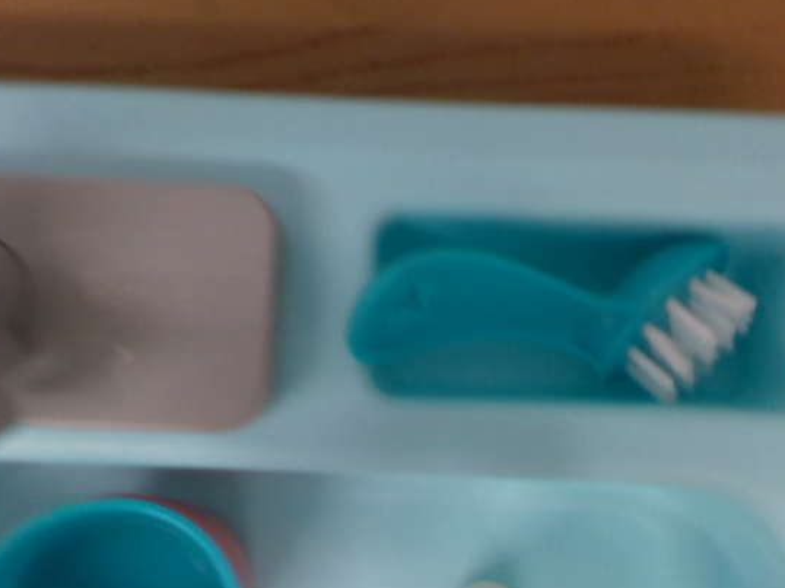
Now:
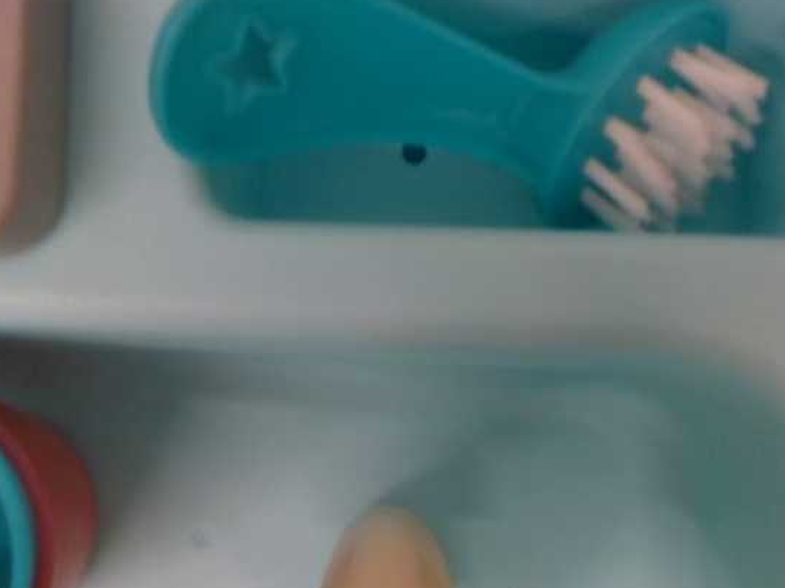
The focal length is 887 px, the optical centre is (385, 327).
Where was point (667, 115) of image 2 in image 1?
[687, 325]
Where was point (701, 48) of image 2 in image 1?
[709, 274]
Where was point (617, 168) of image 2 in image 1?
[652, 355]
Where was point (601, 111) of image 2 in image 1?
[640, 321]
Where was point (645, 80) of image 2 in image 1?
[671, 300]
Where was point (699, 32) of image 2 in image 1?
[707, 262]
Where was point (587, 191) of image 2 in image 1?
[629, 366]
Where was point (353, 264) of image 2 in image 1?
[474, 432]
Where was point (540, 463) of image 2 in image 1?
[588, 543]
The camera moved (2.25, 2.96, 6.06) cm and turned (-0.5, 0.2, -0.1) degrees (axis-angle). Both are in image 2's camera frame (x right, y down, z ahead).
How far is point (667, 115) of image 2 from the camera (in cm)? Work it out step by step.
In image 1: (687, 325)
Lens distortion: small
With the camera's turn undone = (687, 325) rotated by (0.5, -0.2, 0.1) degrees = (684, 318)
Shift in y = 318 - 115 = 203 px
Pixels from centre = 318 - 327 = -9 px
Depth = (focal length · move down - pixels from centre · move ahead) / shift = (887 · 2.96 - (-9) · 6.06) / 203 = (2625.52 - (-54.54)) / 203 = 2680.06 / 203 = 13.2 cm
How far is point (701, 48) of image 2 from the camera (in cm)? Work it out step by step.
In image 1: (709, 274)
Lens distortion: small
With the camera's turn undone = (709, 274) rotated by (0.5, -0.2, 0.1) degrees = (706, 267)
Shift in y = 267 - 48 = 219 px
Pixels from centre = 267 - 327 = -60 px
Depth = (focal length · move down - pixels from centre · move ahead) / shift = (887 · 2.96 - (-60) · 6.06) / 219 = (2625.52 - (-363.6)) / 219 = 2989.12 / 219 = 13.6 cm
